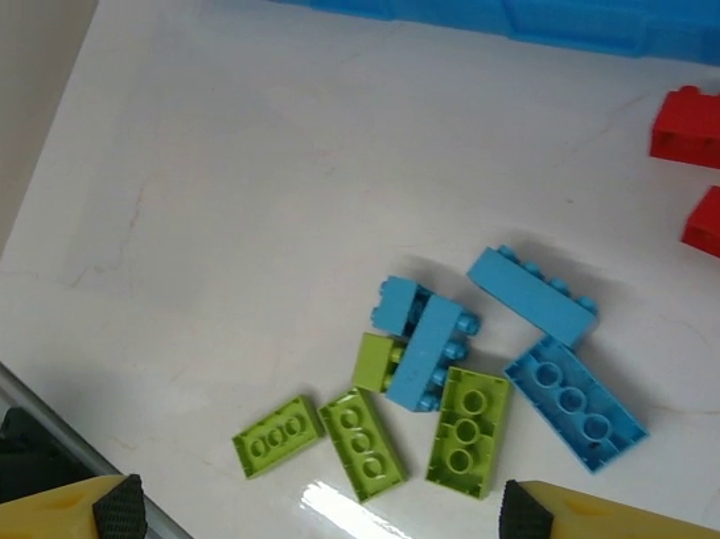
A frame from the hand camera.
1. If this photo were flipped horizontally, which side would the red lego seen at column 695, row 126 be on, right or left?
Left
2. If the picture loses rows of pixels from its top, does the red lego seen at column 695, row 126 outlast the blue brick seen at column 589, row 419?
No
